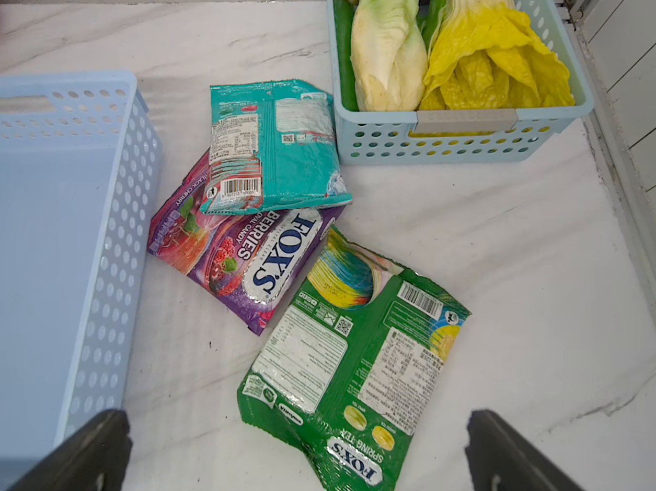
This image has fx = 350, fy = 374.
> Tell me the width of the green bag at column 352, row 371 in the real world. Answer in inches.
5.0 in, roughly.
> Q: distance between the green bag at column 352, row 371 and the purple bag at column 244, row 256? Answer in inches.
Best guess: 4.9 in.
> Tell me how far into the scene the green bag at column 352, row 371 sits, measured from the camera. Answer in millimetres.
About 274 mm.
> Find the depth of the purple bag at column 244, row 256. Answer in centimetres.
The camera is 30.9 cm from the purple bag at column 244, row 256.
